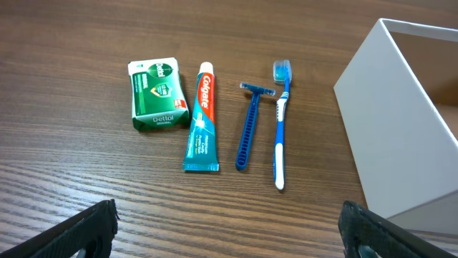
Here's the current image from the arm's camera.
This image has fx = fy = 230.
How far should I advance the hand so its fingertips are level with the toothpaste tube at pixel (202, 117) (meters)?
Approx. 0.156 m
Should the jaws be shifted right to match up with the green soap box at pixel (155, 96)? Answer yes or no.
No
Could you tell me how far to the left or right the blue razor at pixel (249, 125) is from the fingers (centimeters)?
Right: 2.2 cm
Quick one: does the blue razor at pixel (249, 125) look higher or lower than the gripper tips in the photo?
Higher
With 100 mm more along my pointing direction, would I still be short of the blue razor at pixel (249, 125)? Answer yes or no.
Yes
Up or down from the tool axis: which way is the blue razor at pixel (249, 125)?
Down
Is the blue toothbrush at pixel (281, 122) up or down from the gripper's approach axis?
Down
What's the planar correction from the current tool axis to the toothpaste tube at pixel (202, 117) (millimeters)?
Left: 29 mm / down: 25 mm
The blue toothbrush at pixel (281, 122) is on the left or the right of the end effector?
Right
